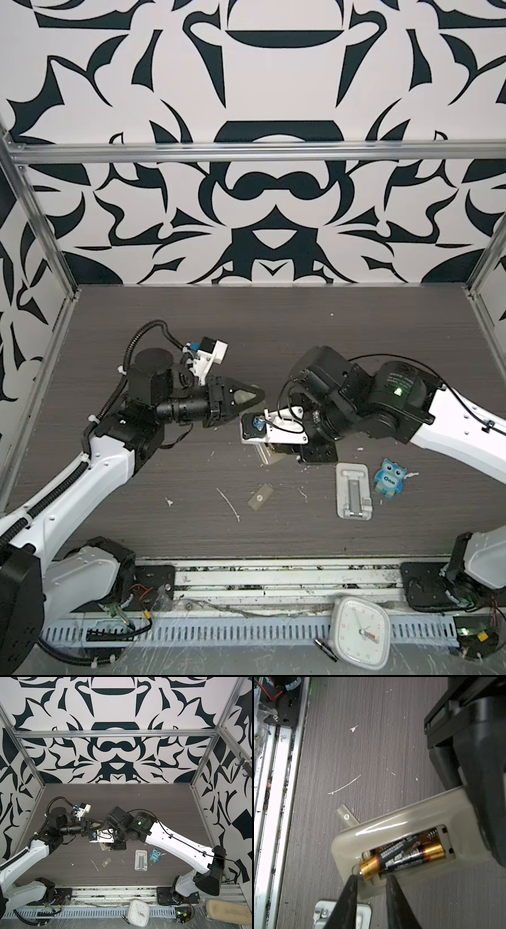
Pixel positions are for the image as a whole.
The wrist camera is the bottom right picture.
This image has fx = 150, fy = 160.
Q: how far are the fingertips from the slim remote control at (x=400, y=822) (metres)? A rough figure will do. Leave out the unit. 0.04
